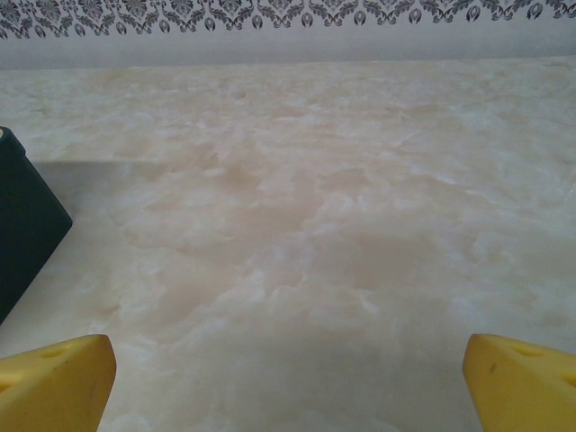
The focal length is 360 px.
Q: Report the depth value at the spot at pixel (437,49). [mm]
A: Depth: 405 millimeters.
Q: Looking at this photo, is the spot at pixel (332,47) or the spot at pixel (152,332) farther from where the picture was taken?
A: The spot at pixel (332,47) sits farther back.
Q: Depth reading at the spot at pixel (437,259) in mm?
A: 208 millimeters, roughly.
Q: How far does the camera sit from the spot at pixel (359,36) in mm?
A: 410 millimeters.
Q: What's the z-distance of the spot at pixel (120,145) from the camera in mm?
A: Estimated at 328 millimeters.
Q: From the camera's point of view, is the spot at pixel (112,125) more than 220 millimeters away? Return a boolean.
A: true
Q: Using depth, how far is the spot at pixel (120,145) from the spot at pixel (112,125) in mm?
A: Straight line: 44 millimeters.
